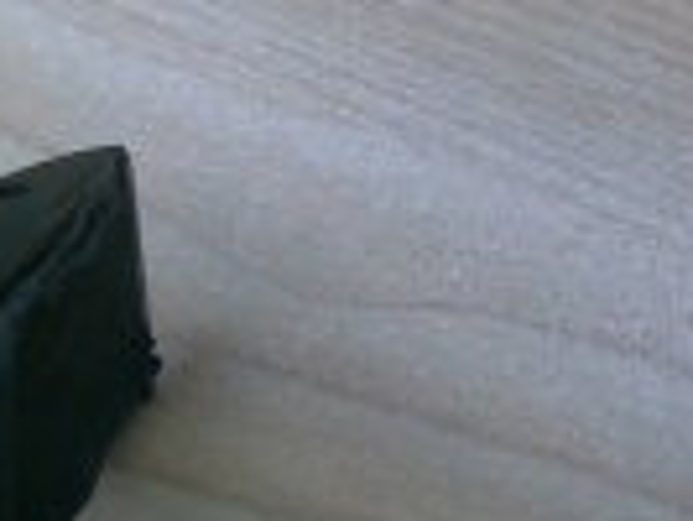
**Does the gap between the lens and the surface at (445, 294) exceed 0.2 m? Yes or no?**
No

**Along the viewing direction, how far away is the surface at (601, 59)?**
0.113 m

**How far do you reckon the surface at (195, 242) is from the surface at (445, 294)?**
0.025 m

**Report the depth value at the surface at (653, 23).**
0.114 m

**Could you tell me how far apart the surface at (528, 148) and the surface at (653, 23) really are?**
0.020 m

